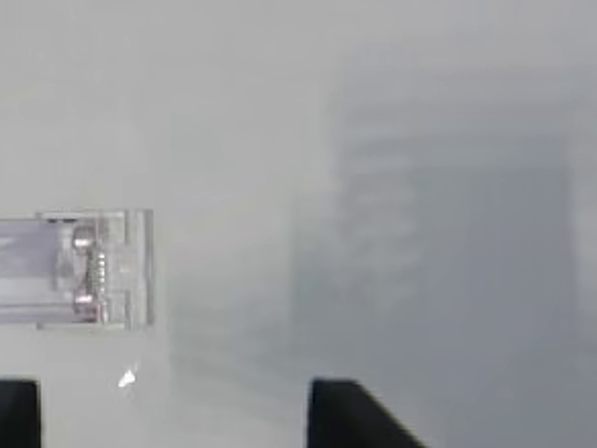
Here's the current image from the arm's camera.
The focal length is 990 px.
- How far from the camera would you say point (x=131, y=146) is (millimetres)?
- 321 mm
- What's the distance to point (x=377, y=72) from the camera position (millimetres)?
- 329 mm
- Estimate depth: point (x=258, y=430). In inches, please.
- 12.8 in
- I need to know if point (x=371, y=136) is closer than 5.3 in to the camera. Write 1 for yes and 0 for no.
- 0
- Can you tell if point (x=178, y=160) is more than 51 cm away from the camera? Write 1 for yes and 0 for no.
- 0
